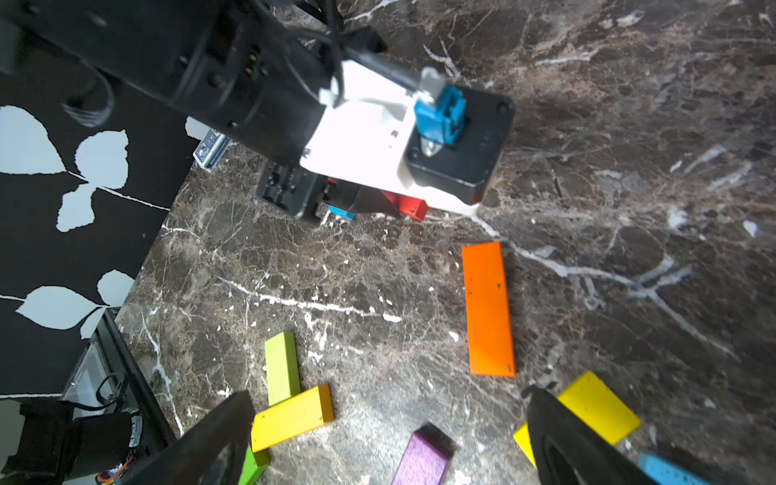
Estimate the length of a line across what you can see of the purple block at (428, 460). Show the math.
Physical size: about 3.0 cm
Edge pixels: (405, 451), (446, 468)
Size in the image = sqrt((446 - 405)^2 + (468 - 451)^2) = 44 px
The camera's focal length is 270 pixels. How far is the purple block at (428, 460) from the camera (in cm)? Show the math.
Distance = focal length * physical size / size in the image = 270 * 3.0 / 44 = 18.4 cm
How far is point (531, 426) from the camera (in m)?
0.089
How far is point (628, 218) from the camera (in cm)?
18.4
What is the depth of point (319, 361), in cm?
27.2
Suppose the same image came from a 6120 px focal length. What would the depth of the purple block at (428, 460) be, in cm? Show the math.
Distance = focal length * physical size / size in the image = 6120 * 3.0 / 44 = 417.3 cm
